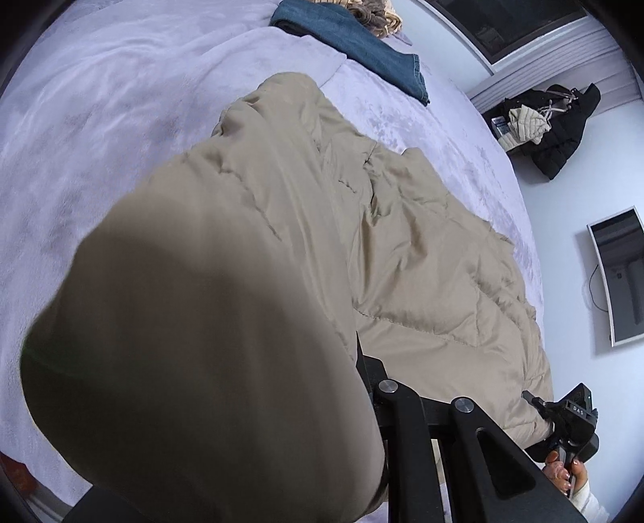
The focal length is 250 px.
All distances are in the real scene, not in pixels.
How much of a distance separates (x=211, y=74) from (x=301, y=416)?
0.28 m

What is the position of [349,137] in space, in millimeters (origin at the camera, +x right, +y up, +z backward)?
(23, 125, -201)

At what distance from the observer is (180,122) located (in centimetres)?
14.7

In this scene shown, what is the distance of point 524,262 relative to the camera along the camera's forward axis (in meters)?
0.54

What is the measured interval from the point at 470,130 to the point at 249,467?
1.05 metres

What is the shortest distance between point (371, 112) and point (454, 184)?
19.7cm

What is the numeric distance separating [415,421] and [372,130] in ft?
1.19

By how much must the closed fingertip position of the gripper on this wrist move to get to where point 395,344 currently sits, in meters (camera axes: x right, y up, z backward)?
(0.053, -0.017, -0.044)

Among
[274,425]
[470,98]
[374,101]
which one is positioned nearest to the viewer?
[274,425]

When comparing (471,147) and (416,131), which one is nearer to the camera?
(416,131)

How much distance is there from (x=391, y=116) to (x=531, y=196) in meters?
1.53

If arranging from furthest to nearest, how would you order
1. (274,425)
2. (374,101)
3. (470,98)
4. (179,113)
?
(470,98), (374,101), (179,113), (274,425)

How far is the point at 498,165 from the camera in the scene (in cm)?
75.1

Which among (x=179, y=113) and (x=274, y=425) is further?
(x=179, y=113)

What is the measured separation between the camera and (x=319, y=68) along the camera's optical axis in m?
0.27

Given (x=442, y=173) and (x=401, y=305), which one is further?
(x=442, y=173)

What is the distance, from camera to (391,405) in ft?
0.21

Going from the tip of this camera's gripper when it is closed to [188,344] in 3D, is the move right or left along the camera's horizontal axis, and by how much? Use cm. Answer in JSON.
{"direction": "left", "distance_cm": 3.4}

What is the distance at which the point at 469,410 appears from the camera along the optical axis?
61 millimetres

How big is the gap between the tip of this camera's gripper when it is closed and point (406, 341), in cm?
8.5

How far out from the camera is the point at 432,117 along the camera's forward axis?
48.5cm

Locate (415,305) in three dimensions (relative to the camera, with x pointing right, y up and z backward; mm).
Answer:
(74, -25, -193)

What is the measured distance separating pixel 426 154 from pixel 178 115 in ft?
1.24

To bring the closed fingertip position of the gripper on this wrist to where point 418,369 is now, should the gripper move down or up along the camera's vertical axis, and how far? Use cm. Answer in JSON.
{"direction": "down", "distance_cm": 4.1}

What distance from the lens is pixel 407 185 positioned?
0.23 metres

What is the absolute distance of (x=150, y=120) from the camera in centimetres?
13.1

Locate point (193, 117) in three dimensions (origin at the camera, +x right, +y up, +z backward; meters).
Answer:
(-0.108, 0.130, -0.155)
